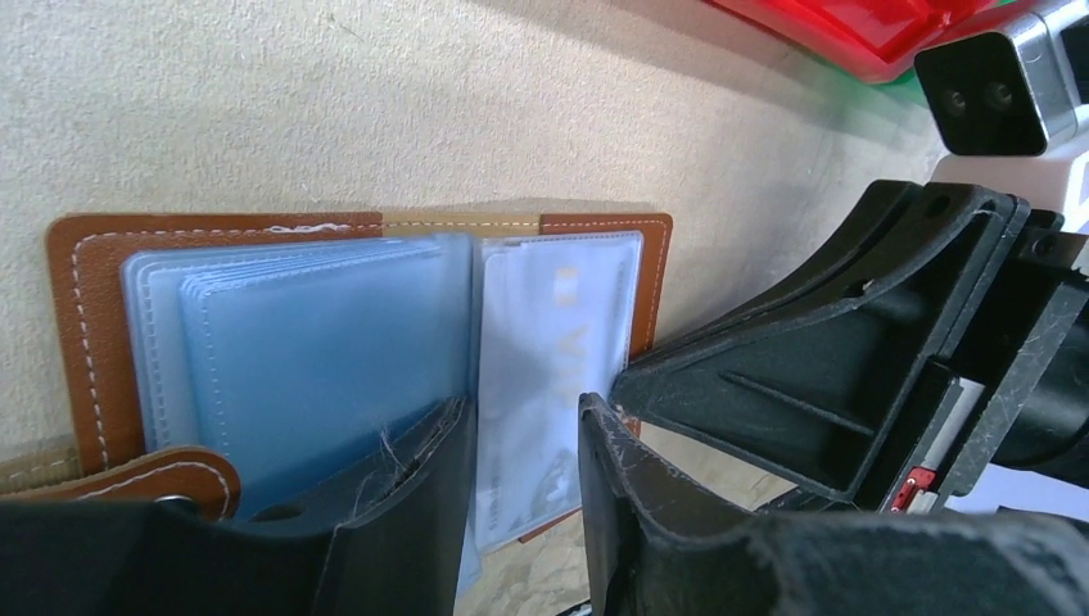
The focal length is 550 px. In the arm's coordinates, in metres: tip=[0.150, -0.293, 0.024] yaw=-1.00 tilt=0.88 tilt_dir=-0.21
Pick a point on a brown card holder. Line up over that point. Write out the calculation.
Brown card holder: at (93, 240)
Spot straight below the gripper: (506, 397)
Gap right in the image: about -0.082 m
Gap up in the image: about 0.049 m
Image right, in the arm's axes = (cos(yaw), sin(yaw)) = (cos(-1.00), sin(-1.00)) = (0.540, -0.841)
Image up, in the arm's axes = (-sin(yaw), cos(yaw)) = (0.841, 0.540)
Move = gap right * image right + gap up * image up = -0.082 * (0.540, -0.841) + 0.049 * (0.841, 0.540) = (-0.003, 0.095) m
Target = tip + move = (0.150, -0.293) + (-0.003, 0.095) = (0.147, -0.198) m
Distance to move = sqrt((-0.003)^2 + 0.095^2) = 0.095 m
Already lined up (within 0.02 m)? 0.095 >= 0.02, so no
